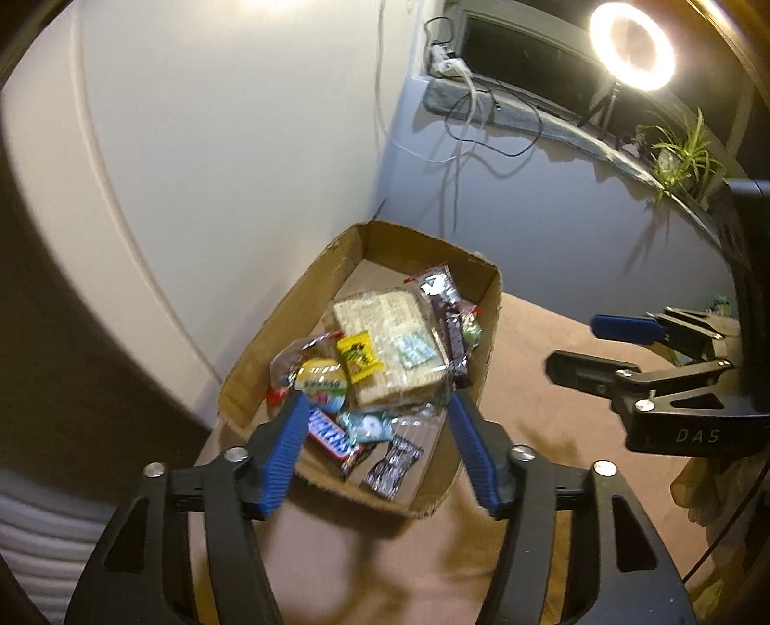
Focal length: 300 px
Hit the white panel at (216, 143) sideways toward the farthest side edge of the frame. Which way is that, right or left?
Right.
After swapping the positions of the dark wrapped bar at (392, 466) and the white panel at (216, 143) in an editor, which side of the white panel at (216, 143) is the dark wrapped bar at (392, 466) on, left or right?
Left.
If the photo were rotated 90 degrees clockwise, which would be further left: the yellow candy packet at (358, 358) or the dark wrapped bar at (392, 466)?
The dark wrapped bar.
